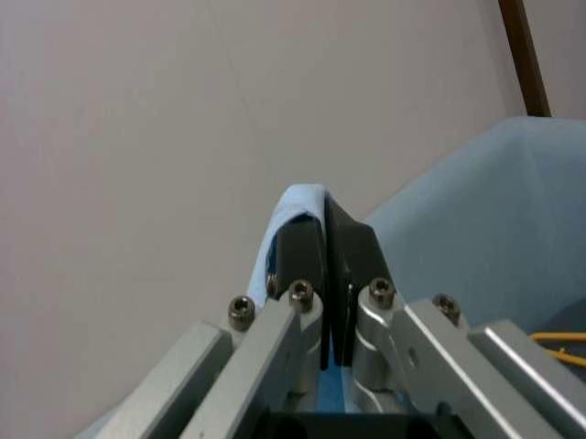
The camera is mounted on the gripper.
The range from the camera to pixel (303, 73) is 68.1cm.
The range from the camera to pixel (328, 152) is 68.6cm.
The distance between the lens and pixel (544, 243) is 72.2cm.
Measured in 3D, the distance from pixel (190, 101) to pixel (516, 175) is 76.5cm.
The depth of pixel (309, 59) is 68.4cm.
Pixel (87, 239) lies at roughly 58.3cm from the camera.
